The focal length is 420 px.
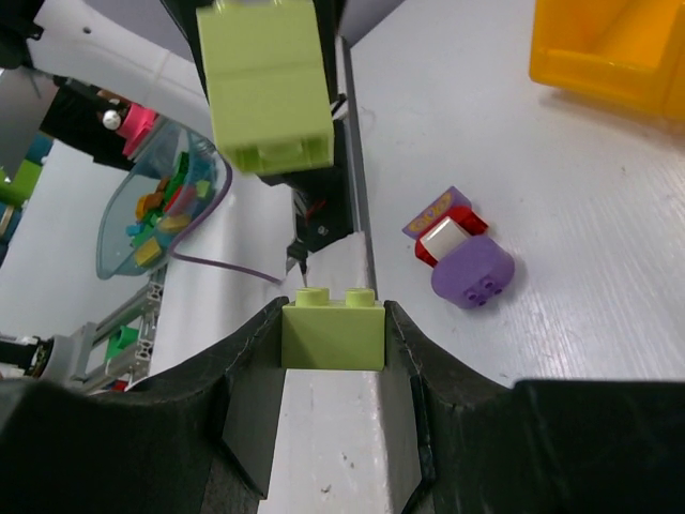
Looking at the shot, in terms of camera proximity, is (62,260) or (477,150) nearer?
(477,150)

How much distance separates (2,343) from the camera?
887 mm

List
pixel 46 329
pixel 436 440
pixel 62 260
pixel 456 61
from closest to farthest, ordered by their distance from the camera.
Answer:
pixel 436 440 < pixel 456 61 < pixel 46 329 < pixel 62 260

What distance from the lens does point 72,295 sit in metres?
1.312

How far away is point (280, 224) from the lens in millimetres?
626

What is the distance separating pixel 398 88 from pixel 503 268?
317 millimetres

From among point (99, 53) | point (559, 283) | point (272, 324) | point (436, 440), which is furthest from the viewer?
point (99, 53)

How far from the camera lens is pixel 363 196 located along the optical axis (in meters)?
0.516

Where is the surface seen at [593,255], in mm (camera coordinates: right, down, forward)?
(177, 0, 305)

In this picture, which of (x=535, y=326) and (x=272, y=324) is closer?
(x=272, y=324)

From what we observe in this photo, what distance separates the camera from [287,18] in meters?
0.114

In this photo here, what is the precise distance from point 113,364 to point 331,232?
0.578m

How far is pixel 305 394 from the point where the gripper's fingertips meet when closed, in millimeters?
335

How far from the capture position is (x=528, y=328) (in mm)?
319

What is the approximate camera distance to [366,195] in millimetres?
512

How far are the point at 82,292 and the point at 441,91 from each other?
4.016 feet

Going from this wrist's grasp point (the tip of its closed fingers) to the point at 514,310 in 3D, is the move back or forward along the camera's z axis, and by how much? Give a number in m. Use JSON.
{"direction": "forward", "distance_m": 0.182}

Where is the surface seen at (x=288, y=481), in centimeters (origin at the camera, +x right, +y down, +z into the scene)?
(-6.4, 23.2, 42.8)

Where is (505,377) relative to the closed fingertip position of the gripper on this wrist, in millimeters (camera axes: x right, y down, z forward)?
(123, 74, 168)

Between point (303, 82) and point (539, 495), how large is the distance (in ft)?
0.355

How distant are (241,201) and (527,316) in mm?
549

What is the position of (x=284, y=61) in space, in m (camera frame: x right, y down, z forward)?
(-0.018, -0.053, 0.114)

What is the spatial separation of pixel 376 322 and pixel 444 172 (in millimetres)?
338

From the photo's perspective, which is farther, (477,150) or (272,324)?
(477,150)

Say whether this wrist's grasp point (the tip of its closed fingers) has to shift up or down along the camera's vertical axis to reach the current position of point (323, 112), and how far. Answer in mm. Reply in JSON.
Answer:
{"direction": "up", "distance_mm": 57}

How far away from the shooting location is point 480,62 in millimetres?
459

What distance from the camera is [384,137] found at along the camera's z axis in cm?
52.8
